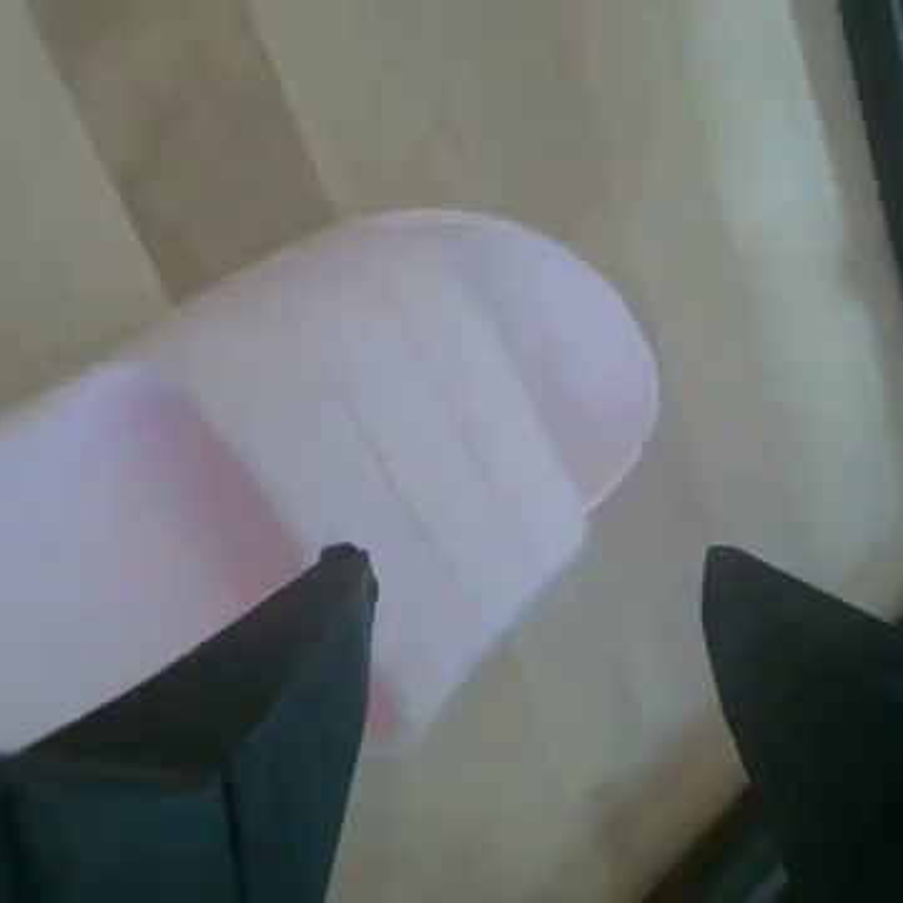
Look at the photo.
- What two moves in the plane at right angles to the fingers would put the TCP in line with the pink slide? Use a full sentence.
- The in-plane displacement between the gripper axis and the pink slide amounts to 3.1 cm to the left and 0.2 cm up.
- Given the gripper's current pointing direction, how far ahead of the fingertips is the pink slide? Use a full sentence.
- The approach-axis offset between the TCP and the pink slide is 7.7 cm.
